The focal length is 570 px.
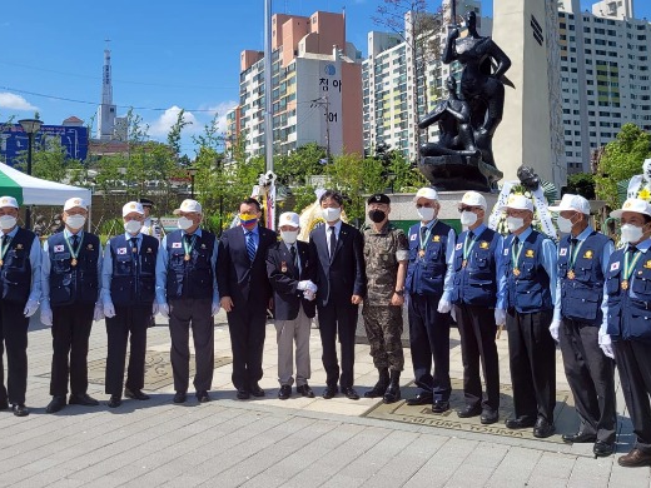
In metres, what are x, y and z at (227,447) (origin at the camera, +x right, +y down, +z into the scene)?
(-0.80, 1.65, 4.71)

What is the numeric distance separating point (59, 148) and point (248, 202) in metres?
30.1

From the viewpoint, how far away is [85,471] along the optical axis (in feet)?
14.1

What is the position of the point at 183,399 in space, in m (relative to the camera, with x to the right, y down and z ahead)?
(-1.49, 1.64, 6.10)

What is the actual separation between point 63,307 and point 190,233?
1.48 m

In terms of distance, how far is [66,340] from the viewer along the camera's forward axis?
6118mm

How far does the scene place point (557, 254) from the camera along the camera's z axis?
4.80 m

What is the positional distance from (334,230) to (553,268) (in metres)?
2.34

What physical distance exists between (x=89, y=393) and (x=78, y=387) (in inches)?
18.1

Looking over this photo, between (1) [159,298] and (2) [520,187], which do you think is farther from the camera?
(2) [520,187]

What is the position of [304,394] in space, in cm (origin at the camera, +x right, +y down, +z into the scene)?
(-22, 162, 619)

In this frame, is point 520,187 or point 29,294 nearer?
point 29,294

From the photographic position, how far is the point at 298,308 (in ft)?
20.3

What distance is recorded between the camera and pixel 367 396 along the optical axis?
608 centimetres

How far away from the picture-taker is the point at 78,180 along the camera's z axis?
1103 inches

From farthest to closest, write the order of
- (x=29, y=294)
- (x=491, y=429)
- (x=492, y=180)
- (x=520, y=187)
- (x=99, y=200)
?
(x=99, y=200) → (x=492, y=180) → (x=520, y=187) → (x=29, y=294) → (x=491, y=429)

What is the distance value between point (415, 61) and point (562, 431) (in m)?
35.8

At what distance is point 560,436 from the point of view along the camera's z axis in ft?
15.5

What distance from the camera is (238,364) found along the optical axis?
6.21m

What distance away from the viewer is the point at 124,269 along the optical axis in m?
6.15

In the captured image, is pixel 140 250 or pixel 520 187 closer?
pixel 140 250

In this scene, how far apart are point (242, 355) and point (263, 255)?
110cm

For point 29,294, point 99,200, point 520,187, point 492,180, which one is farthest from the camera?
point 99,200
